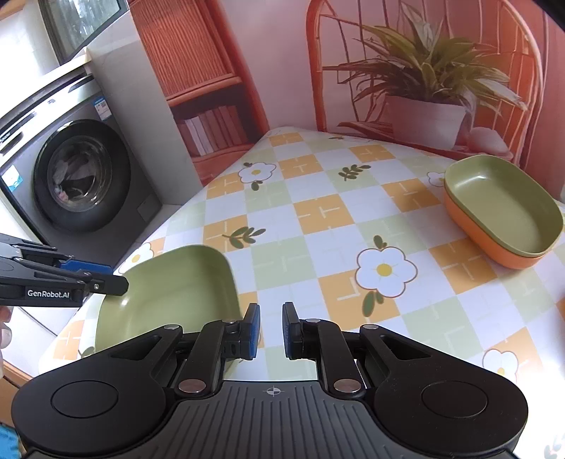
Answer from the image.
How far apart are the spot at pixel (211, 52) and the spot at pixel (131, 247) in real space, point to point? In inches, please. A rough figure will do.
43 inches.
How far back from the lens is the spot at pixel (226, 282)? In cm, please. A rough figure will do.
21 centimetres.
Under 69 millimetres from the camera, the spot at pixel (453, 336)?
No.
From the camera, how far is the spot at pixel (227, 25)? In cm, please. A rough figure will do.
35 centimetres.
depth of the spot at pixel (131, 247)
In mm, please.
1224 millimetres.
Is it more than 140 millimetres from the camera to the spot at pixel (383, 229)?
Yes.
